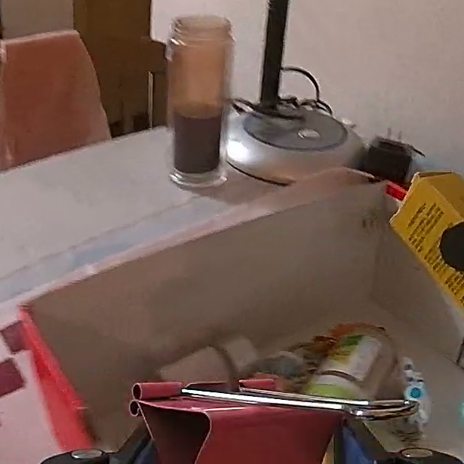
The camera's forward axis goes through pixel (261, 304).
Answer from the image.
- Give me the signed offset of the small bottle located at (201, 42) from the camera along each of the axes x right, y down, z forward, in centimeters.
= (-4.6, -23.5, 49.6)
